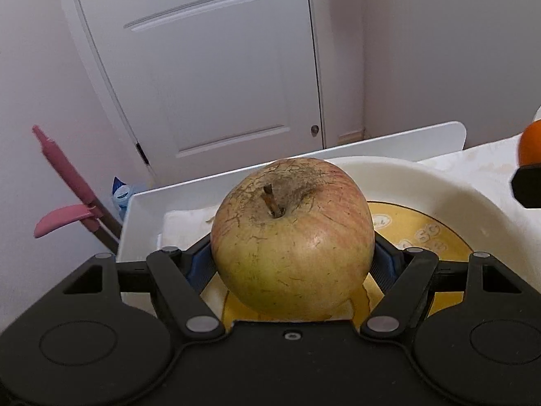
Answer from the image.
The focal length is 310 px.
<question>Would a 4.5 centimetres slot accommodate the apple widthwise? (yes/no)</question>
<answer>no</answer>
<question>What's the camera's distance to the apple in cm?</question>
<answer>10 centimetres</answer>
